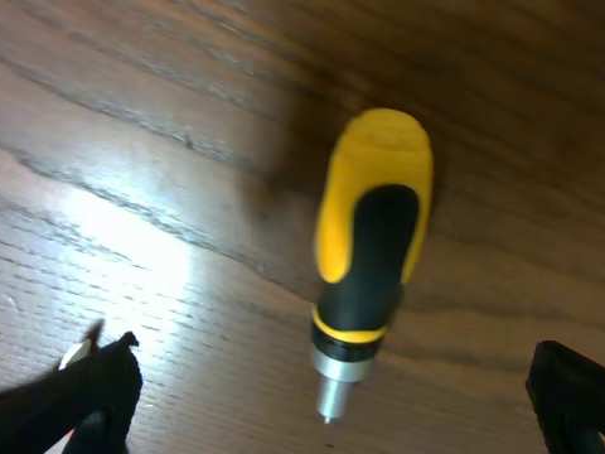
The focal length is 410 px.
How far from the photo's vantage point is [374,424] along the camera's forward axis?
16.9cm

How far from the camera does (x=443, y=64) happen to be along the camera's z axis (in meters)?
0.116

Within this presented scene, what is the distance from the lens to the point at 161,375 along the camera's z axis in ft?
0.532

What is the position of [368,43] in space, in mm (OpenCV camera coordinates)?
(19, -52, 115)

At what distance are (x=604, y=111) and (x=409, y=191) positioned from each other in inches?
2.92

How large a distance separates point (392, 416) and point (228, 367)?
0.232 feet

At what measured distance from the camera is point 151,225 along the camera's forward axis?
138mm

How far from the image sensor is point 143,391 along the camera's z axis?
6.52 inches

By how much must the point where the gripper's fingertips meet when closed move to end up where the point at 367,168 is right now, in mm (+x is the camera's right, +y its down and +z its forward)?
(10, -49, 5)

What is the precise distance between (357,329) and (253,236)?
46mm

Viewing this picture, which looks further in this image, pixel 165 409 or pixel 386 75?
pixel 165 409

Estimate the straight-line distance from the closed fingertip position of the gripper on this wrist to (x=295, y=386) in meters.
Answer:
0.074

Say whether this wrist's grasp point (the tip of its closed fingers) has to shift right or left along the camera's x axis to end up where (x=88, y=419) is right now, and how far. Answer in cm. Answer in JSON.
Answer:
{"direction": "left", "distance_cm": 5.0}

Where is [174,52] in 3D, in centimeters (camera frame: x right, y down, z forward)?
(-3.6, -5.0, 11.8)

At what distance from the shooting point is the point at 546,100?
0.119 m

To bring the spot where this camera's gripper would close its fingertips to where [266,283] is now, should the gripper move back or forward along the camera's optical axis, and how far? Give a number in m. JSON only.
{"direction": "forward", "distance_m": 0.051}

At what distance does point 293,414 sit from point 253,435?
2.0 cm

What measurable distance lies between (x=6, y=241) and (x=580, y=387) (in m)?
0.167

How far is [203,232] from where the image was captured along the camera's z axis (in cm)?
13.9

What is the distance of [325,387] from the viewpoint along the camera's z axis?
0.154 meters

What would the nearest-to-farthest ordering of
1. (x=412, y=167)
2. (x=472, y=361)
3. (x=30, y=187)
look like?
(x=412, y=167), (x=30, y=187), (x=472, y=361)

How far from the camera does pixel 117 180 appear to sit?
0.437ft

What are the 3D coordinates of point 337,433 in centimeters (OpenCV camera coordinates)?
(1.5, 8.7, 17.2)

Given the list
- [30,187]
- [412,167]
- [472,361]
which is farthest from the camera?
[472,361]

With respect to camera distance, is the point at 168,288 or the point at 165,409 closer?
the point at 168,288

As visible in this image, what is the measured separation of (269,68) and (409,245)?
2.53 inches

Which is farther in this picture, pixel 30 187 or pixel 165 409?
pixel 165 409
